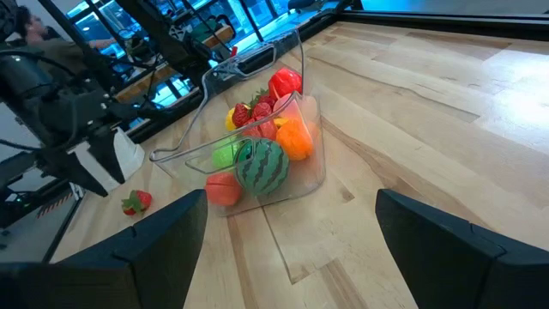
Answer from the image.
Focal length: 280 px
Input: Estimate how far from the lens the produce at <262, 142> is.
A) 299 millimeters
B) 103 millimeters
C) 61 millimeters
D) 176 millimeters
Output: A
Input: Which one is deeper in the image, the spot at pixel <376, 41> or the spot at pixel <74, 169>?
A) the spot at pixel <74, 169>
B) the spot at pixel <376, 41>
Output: B
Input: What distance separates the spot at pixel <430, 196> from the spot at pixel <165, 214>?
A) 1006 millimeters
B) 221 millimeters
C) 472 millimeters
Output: B
